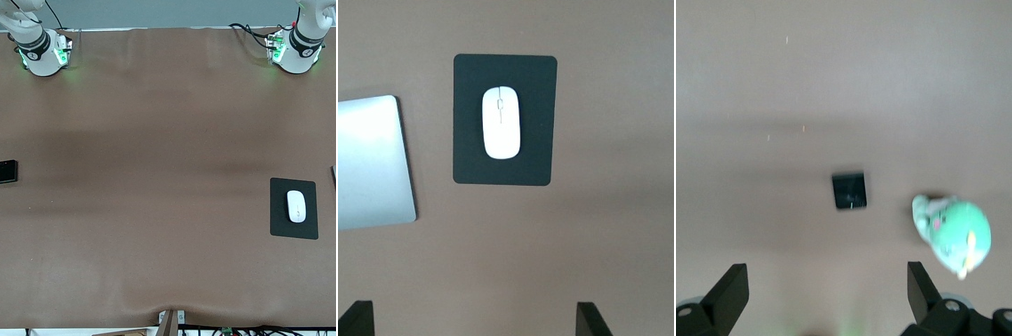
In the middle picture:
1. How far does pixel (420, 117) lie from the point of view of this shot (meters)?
0.567 meters
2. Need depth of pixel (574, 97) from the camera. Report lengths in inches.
22.4 inches
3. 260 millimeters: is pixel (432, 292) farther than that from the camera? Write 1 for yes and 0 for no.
1
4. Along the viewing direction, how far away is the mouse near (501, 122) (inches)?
21.4 inches
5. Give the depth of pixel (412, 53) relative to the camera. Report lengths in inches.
21.8 inches
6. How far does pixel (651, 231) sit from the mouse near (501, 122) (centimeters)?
32.5 centimeters
